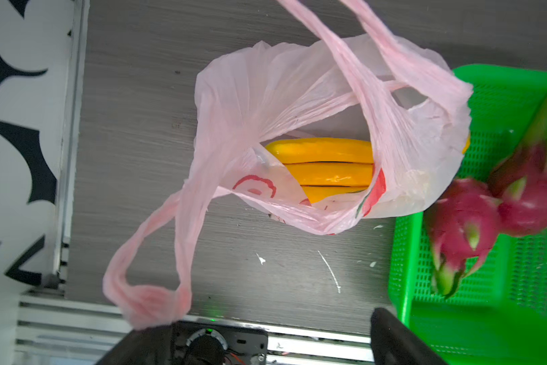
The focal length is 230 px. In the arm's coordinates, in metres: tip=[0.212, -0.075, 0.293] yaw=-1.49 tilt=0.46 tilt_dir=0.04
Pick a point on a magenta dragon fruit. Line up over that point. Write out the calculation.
Magenta dragon fruit: at (461, 218)
Where the gripper would land: (260, 225)
Gap right in the image: about 0.269 m
Gap up in the image: about 0.018 m
Image right, in the arm's axes = (cos(yaw), sin(yaw)) = (cos(-1.49), sin(-1.49)) = (0.081, -0.997)
Image up, in the arm's axes = (-sin(yaw), cos(yaw)) = (0.997, 0.081)
Move = gap right * image right + gap up * image up = 0.269 * (0.081, -0.997) + 0.018 * (0.997, 0.081) = (0.040, -0.267) m
New position = tip + move = (0.212, -0.075) + (0.040, -0.267) = (0.252, -0.342) m
Length of the move = sqrt(0.040^2 + (-0.267)^2) = 0.270 m
Lined up already (within 0.02 m)? 0.270 >= 0.02, so no
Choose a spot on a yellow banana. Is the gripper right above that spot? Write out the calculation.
Yellow banana: at (306, 149)
Where the gripper would land: (260, 225)
Gap right in the image: about 0.069 m
Gap up in the image: about 0.112 m
Image right, in the arm's axes = (cos(yaw), sin(yaw)) = (cos(-1.49), sin(-1.49)) = (0.081, -0.997)
Image up, in the arm's axes = (-sin(yaw), cos(yaw)) = (0.997, 0.081)
Move = gap right * image right + gap up * image up = 0.069 * (0.081, -0.997) + 0.112 * (0.997, 0.081) = (0.117, -0.060) m
New position = tip + move = (0.212, -0.075) + (0.117, -0.060) = (0.329, -0.135) m
Length of the move = sqrt(0.117^2 + (-0.060)^2) = 0.131 m
Lined up (within 0.02 m)? 0.131 >= 0.02, so no
